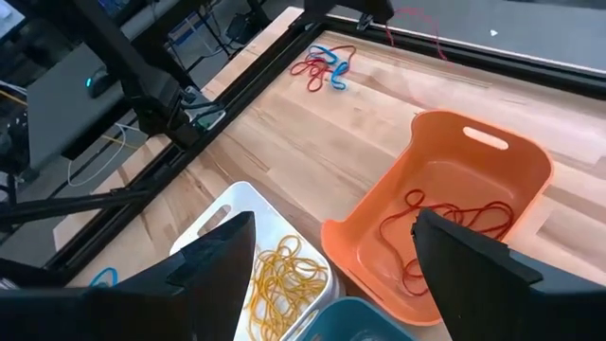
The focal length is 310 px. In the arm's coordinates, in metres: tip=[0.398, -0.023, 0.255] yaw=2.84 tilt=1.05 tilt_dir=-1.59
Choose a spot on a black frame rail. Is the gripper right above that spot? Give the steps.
Black frame rail: pixel (578, 80)
Where the gripper would land: (422, 317)
Gap right in the image ≈ 0.220 m
Gap up in the image ≈ 0.251 m
Image right, in the arm's axes = (cos(yaw), sin(yaw)) = (cos(2.84), sin(2.84)) = (-0.955, 0.297)
Image up, in the arm's axes = (-sin(yaw), cos(yaw)) = (-0.297, -0.955)
Move = gap right · image right + gap up · image up = 0.220 · (-0.955, 0.297) + 0.251 · (-0.297, -0.955) = (-0.285, -0.174) m
Goal = tip + move = (0.398, -0.023) + (-0.285, -0.174) = (0.113, -0.197) m
Distance to move = √((-0.285)² + (-0.174)²) = 0.334 m
Lined up (within 0.02 m)? 0.334 ≥ 0.02, so no
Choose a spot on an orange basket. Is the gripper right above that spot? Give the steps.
Orange basket: pixel (474, 165)
Where the gripper would land: (422, 317)
Gap right in the image ≈ 0.085 m
Gap up in the image ≈ 0.169 m
Image right, in the arm's axes = (cos(yaw), sin(yaw)) = (cos(2.84), sin(2.84)) = (-0.955, 0.297)
Image up, in the arm's axes = (-sin(yaw), cos(yaw)) = (-0.297, -0.955)
Move = gap right · image right + gap up · image up = 0.085 · (-0.955, 0.297) + 0.169 · (-0.297, -0.955) = (-0.131, -0.136) m
Goal = tip + move = (0.398, -0.023) + (-0.131, -0.136) = (0.267, -0.159) m
Distance to move = √((-0.131)² + (-0.136)²) = 0.189 m
Lined up (within 0.02 m)? 0.189 ≥ 0.02, so no
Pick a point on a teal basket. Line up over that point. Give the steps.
Teal basket: pixel (350, 321)
Where the gripper would land: (422, 317)
Gap right in the image ≈ -0.071 m
Gap up in the image ≈ 0.007 m
Image right, in the arm's axes = (cos(yaw), sin(yaw)) = (cos(2.84), sin(2.84)) = (-0.955, 0.297)
Image up, in the arm's axes = (-sin(yaw), cos(yaw)) = (-0.297, -0.955)
Move = gap right · image right + gap up · image up = -0.071 · (-0.955, 0.297) + 0.007 · (-0.297, -0.955) = (0.066, -0.028) m
Goal = tip + move = (0.398, -0.023) + (0.066, -0.028) = (0.464, -0.051) m
Distance to move = √(0.066² + (-0.028)²) = 0.072 m
Lined up before moving (within 0.02 m)? 0.072 ≥ 0.02, so no
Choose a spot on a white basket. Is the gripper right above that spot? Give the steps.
White basket: pixel (240, 197)
Where the gripper would land: (422, 317)
Gap right in the image ≈ -0.203 m
Gap up in the image ≈ 0.163 m
Image right, in the arm's axes = (cos(yaw), sin(yaw)) = (cos(2.84), sin(2.84)) = (-0.955, 0.297)
Image up, in the arm's axes = (-sin(yaw), cos(yaw)) = (-0.297, -0.955)
Move = gap right · image right + gap up · image up = -0.203 · (-0.955, 0.297) + 0.163 · (-0.297, -0.955) = (0.145, -0.216) m
Goal = tip + move = (0.398, -0.023) + (0.145, -0.216) = (0.543, -0.239) m
Distance to move = √(0.145² + (-0.216)²) = 0.260 m
Lined up (within 0.02 m)? 0.260 ≥ 0.02, so no
